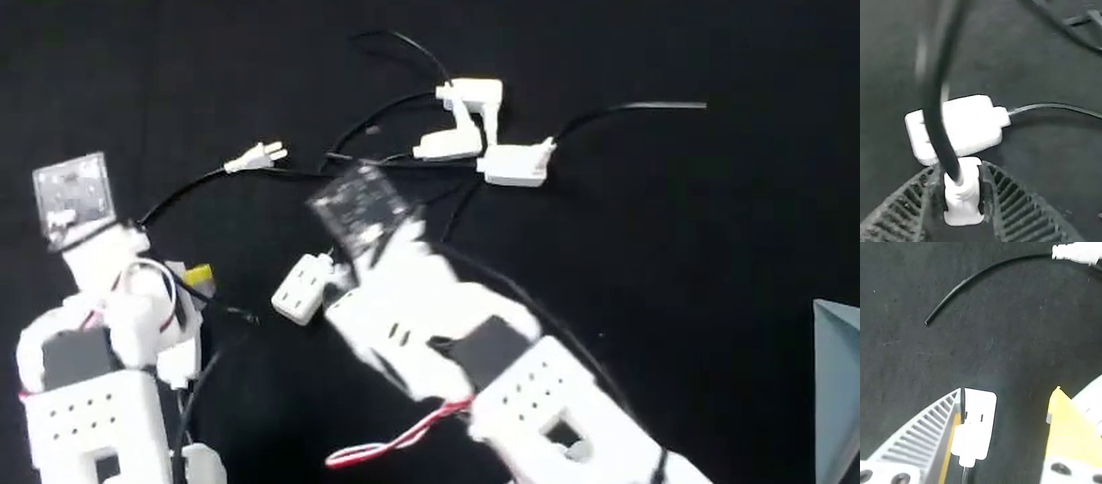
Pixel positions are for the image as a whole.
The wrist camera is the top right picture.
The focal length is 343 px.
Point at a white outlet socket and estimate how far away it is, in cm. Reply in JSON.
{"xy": [957, 128], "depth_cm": 19.3}
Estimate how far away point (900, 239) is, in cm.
9.2
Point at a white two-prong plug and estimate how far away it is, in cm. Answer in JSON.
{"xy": [961, 198], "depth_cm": 12.3}
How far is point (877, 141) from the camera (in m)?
0.212
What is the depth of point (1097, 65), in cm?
22.5
